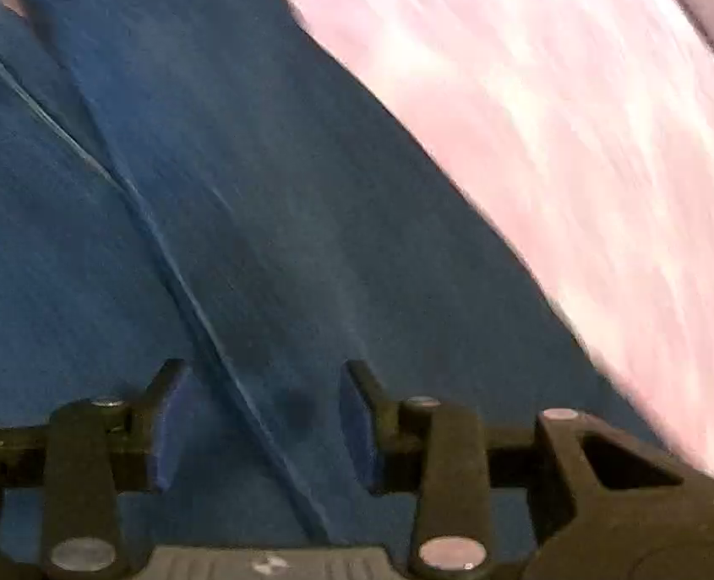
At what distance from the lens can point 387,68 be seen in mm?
287

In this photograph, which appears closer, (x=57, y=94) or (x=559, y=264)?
(x=57, y=94)

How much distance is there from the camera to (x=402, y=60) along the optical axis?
0.297 metres

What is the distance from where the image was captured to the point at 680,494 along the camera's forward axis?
72 mm

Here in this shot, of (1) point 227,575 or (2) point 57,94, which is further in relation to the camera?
(2) point 57,94

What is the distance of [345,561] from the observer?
2.50 inches

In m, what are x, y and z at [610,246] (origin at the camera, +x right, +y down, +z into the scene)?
(0.152, -0.023, 0.355)

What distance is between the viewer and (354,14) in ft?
0.940

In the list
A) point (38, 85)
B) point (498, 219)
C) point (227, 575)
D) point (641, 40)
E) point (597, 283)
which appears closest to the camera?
point (227, 575)

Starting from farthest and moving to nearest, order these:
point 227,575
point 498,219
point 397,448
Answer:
point 498,219, point 397,448, point 227,575

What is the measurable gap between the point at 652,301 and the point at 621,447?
31.6 cm

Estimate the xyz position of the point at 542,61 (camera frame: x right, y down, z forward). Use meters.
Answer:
(0.122, -0.142, 0.372)

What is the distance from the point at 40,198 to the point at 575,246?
0.887 ft

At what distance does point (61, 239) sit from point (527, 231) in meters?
0.226

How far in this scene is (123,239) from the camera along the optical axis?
0.572ft

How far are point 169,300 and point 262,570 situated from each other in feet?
0.414

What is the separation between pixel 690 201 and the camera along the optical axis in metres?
0.442

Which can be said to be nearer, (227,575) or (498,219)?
(227,575)

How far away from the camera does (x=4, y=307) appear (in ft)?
0.494

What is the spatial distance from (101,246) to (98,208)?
1.2cm

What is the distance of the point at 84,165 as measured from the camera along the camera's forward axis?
0.174 m

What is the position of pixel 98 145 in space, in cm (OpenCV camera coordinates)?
(-7.9, -4.4, 17.9)

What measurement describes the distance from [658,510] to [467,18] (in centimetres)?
32.9
